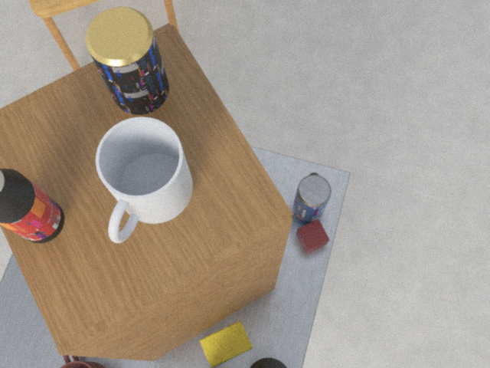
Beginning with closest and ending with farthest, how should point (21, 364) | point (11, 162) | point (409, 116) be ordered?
1. point (11, 162)
2. point (21, 364)
3. point (409, 116)

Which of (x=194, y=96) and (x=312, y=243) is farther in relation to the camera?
(x=312, y=243)

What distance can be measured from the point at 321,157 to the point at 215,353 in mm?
1108

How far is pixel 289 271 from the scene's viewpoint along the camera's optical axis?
3.915 feet

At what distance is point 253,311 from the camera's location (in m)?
1.170

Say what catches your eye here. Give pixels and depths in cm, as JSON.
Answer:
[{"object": "can", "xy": [128, 59], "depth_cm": 55.5}, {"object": "sponge", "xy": [226, 344], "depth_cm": 112.3}]

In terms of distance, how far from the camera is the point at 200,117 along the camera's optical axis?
667mm

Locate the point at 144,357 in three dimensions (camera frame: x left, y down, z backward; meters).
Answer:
(0.174, 0.300, -1.005)

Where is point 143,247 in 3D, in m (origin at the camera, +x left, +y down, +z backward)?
(0.109, 0.068, -0.623)

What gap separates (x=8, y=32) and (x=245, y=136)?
1.023 meters

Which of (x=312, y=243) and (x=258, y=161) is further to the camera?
(x=312, y=243)

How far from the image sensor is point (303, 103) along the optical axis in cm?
215.5

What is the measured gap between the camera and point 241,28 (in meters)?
2.254

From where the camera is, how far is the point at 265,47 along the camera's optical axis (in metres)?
2.228

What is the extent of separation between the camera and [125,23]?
0.565 m

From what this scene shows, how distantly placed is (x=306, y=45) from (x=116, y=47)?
175.4 centimetres

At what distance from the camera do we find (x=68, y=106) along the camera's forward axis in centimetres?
67.4

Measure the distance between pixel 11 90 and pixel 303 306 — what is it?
1.542 metres
